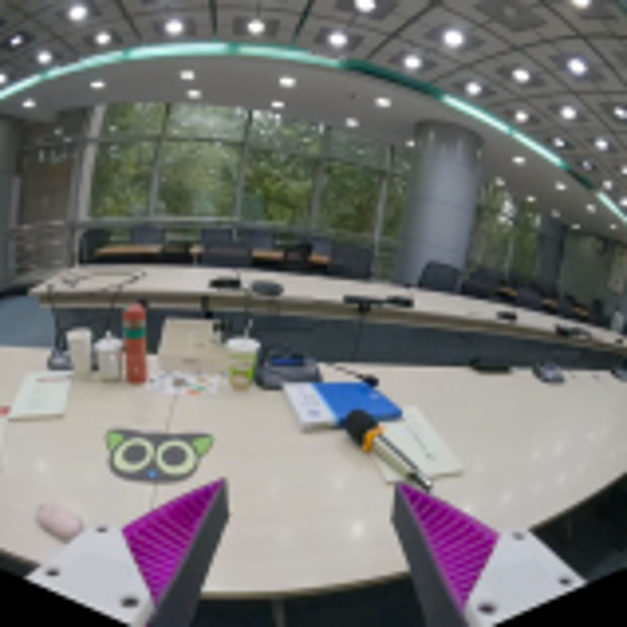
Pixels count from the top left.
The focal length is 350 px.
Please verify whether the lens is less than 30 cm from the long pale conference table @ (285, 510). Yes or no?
No
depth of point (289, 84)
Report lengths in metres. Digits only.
3.588
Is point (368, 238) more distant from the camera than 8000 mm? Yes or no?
No
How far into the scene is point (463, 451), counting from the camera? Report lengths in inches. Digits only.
31.1
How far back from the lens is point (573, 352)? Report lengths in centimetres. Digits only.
331.2
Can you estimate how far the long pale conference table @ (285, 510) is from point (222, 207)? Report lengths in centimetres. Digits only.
534.8
